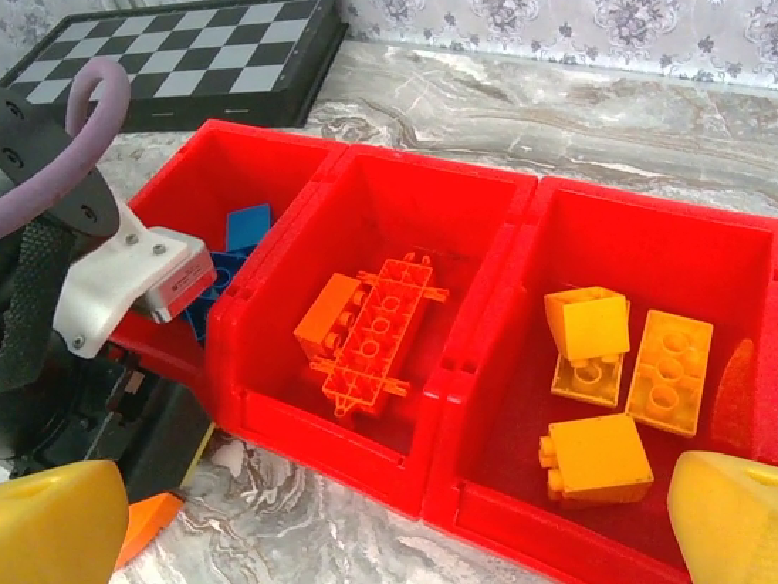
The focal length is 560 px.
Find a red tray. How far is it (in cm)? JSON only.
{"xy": [449, 458], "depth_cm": 23.2}
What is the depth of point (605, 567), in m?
0.215
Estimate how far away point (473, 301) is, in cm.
25.7
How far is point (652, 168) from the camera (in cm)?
39.5
